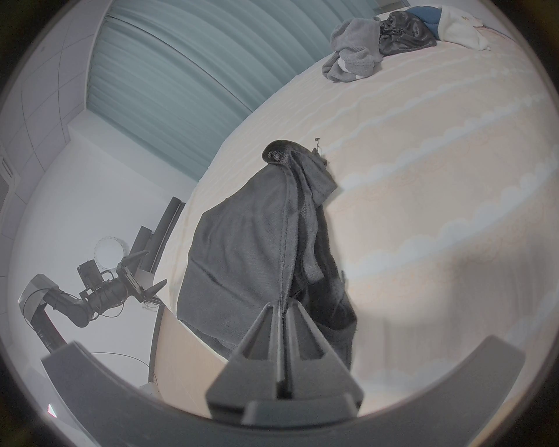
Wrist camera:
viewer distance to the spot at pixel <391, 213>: 9.5 centimetres
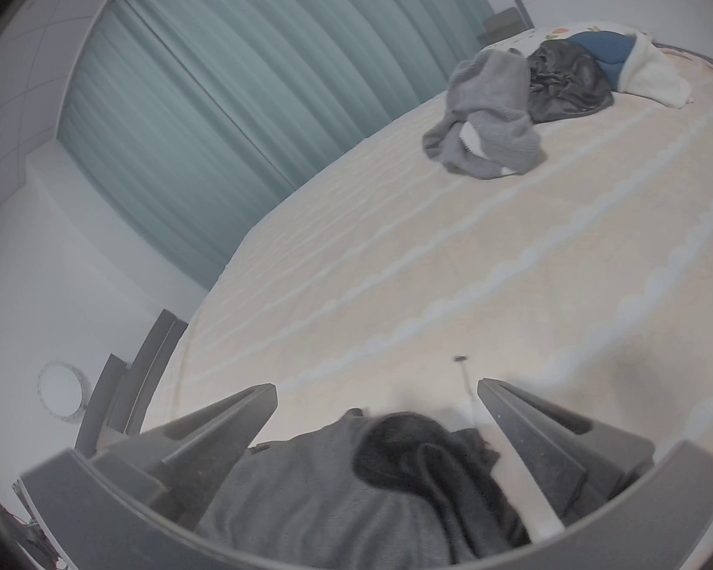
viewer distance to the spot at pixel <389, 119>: 109.6 centimetres
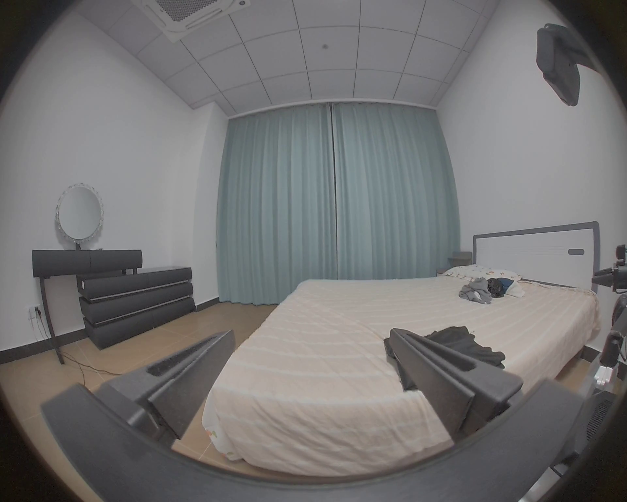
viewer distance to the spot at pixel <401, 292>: 108.9 centimetres
